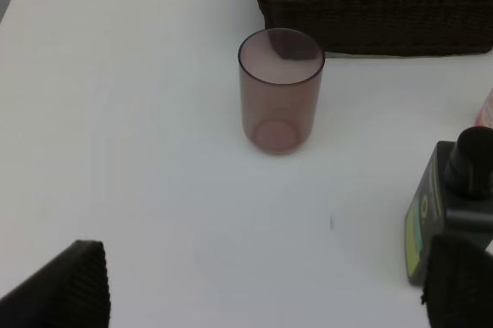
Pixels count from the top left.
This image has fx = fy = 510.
(1) Do you know how wide the translucent pinkish cup seen at x=281, y=61 is (cm)? Round it.
Solution: around 6 cm
(2) Before I go further, how long is the translucent pinkish cup seen at x=281, y=61 (cm)? Round it.
Solution: around 11 cm
(3) Along the viewing direction, how far away is the translucent pinkish cup seen at x=281, y=61 (cm)? Round it.
Solution: around 44 cm
